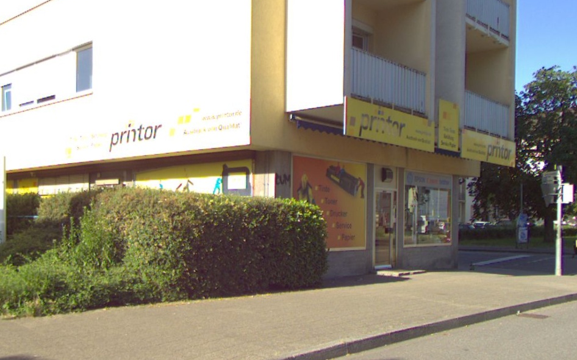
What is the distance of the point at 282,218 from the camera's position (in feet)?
39.1

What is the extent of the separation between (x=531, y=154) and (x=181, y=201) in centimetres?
3836

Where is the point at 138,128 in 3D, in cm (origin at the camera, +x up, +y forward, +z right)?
(125, 1481, -372)

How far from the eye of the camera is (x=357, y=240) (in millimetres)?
16290

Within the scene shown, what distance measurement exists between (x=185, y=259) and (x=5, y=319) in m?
3.27

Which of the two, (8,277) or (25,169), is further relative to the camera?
(25,169)

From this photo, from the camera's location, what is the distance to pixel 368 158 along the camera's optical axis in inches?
652

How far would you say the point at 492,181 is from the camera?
44538 millimetres

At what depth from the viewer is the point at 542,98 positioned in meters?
45.5

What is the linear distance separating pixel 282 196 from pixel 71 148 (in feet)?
24.8

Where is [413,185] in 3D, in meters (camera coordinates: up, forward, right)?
(-0.22, 22.64, 4.26)

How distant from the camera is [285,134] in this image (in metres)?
13.6

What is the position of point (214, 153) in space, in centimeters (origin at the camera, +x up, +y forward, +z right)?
(61, 1462, -180)

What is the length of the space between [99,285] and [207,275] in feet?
7.07

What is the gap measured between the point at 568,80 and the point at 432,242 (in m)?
30.5

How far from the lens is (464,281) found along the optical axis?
1499 cm

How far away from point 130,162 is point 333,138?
5589 mm

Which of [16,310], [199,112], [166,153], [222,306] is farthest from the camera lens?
[166,153]

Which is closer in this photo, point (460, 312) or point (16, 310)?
point (16, 310)

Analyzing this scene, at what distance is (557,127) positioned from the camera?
1719 inches

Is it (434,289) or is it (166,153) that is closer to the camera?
(434,289)

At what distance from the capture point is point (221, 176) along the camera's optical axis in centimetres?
1468

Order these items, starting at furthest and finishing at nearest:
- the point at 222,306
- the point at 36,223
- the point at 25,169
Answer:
the point at 25,169 → the point at 36,223 → the point at 222,306
